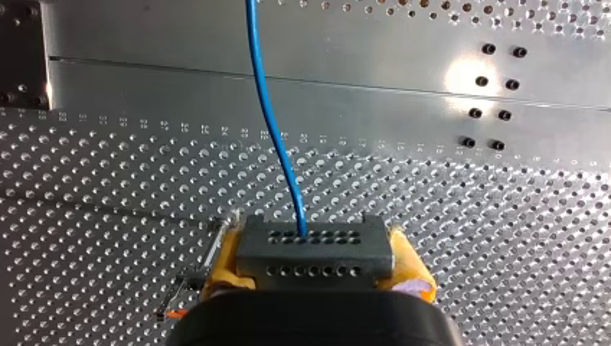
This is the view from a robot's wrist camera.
closest to lens, point column 494, row 325 or point column 251, row 131 = Point column 251, row 131.
distance from camera to point column 33, row 159 = 444 mm.
greater camera distance (point column 141, row 51, point column 190, row 263) = Point column 190, row 263.
viewer distance to point column 339, row 97 = 426 mm.
camera depth of point column 88, row 133 = 436 mm.
Euclidean point column 88, row 133–point column 190, row 263 = 171 mm.
